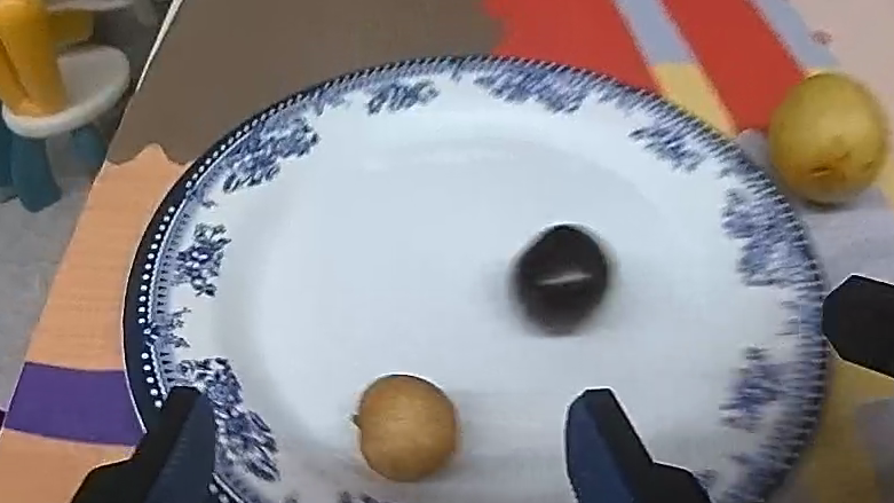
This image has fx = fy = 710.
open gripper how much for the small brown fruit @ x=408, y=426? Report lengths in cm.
2.4 centimeters

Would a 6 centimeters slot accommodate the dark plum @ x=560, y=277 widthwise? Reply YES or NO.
YES

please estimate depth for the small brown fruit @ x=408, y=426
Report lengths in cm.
15.9 centimeters

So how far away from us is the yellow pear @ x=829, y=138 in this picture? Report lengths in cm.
20.9 centimeters

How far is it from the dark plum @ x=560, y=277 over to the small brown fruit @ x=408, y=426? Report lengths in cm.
6.2 centimeters

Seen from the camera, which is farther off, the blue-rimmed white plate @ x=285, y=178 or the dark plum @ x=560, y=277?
The blue-rimmed white plate

